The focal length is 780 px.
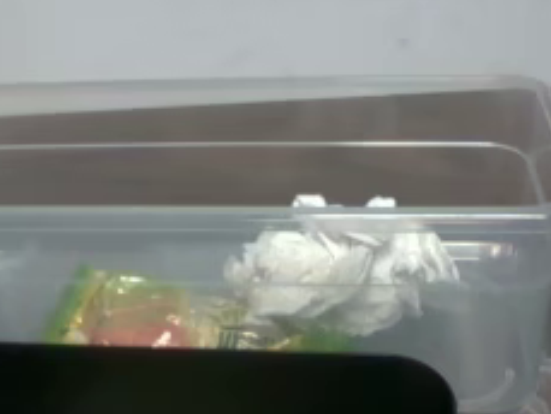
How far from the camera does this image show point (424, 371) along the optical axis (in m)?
0.28

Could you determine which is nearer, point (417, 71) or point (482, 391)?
point (482, 391)

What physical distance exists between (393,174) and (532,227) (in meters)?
0.11

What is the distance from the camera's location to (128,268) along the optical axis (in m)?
0.31

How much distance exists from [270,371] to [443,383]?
6.7 cm

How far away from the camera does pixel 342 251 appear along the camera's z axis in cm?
28.7

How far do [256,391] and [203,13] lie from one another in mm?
368

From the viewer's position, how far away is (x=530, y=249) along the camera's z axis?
264mm

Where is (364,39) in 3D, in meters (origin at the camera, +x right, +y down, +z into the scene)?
(0.068, -0.127, 0.596)

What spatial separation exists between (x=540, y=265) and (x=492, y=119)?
0.303ft

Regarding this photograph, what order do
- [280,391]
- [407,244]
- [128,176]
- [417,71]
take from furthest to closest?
[417,71]
[128,176]
[280,391]
[407,244]

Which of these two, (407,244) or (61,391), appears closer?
(407,244)

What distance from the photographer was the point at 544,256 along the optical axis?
265mm

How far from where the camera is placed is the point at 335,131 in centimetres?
36.4

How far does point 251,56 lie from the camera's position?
2.006 ft

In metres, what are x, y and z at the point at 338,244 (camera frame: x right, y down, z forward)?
(0.023, 0.014, 0.285)

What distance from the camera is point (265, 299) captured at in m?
0.30

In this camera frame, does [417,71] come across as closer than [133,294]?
No

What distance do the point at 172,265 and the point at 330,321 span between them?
0.07m

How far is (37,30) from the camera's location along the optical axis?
2.028 ft

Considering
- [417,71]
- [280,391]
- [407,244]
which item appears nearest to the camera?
[407,244]

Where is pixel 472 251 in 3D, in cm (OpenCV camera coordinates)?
(6.9, 1.6, 27.2)

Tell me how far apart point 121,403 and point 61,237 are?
0.07 metres
